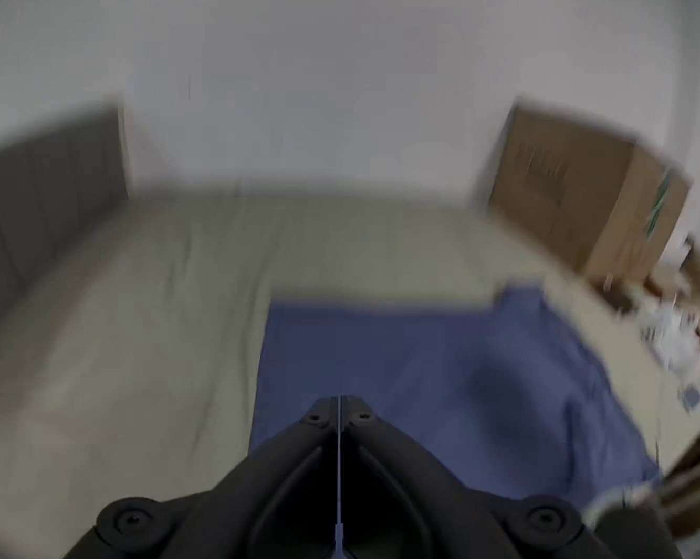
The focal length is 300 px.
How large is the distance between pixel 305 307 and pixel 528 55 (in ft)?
4.291

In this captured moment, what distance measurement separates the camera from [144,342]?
0.365 metres

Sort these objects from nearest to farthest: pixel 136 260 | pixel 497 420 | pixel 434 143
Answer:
pixel 497 420 → pixel 136 260 → pixel 434 143

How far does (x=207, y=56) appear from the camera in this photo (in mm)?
729

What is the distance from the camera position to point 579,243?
0.747 m

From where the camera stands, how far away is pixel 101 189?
712 mm

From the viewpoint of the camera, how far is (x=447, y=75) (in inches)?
35.44

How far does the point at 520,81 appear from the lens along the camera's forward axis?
92.3cm

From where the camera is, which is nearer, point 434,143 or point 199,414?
point 199,414

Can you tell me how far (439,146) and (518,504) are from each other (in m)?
1.222

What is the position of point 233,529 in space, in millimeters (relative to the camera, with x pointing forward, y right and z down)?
(42, -22, 50)

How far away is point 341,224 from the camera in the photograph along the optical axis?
71.0 cm

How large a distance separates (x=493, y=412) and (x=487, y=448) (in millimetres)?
56

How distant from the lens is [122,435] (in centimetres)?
25.4

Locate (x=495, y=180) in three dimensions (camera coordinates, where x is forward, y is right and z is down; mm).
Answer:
(1163, 637, -429)

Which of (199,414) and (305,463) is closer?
(305,463)

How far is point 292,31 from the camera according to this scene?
73.8 centimetres

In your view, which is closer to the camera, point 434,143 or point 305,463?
point 305,463

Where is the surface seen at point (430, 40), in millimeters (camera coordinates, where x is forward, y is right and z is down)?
(810, 297, -845)

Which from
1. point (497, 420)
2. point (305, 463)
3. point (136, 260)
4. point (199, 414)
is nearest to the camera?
point (305, 463)

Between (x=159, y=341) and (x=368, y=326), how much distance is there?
1.040 feet

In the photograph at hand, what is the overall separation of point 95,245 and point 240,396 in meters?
0.550

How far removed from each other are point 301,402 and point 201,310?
0.222 meters
